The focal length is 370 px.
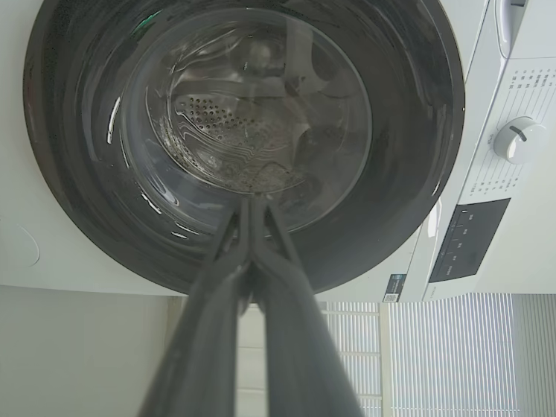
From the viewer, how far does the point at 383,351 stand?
2075mm

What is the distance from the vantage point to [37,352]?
794 millimetres

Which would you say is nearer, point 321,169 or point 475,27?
point 475,27

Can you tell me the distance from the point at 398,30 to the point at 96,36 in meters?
0.304

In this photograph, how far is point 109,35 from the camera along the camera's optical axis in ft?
1.166

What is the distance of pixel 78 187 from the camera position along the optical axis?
0.442 metres

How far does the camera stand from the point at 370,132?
0.440 m

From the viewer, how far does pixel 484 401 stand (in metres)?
1.923

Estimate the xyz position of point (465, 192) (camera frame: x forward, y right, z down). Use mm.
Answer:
(506, 253, -22)

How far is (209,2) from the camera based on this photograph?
14.09 inches

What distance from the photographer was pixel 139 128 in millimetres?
472

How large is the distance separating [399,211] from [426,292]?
8.84 inches

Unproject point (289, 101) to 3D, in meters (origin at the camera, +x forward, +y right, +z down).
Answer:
(0.459, 0.014, -0.135)

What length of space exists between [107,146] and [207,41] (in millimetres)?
174

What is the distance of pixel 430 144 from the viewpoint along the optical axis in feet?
1.356

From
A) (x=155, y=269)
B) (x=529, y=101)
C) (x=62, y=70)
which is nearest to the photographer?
(x=62, y=70)

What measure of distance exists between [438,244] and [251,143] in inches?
12.34

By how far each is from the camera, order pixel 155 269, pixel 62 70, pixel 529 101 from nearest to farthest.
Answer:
1. pixel 62 70
2. pixel 529 101
3. pixel 155 269

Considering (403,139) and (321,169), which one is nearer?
(403,139)

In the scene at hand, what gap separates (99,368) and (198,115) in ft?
3.112

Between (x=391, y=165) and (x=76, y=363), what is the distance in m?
0.960

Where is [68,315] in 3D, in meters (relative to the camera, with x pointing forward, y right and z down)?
(0.910, -0.530, 0.271)
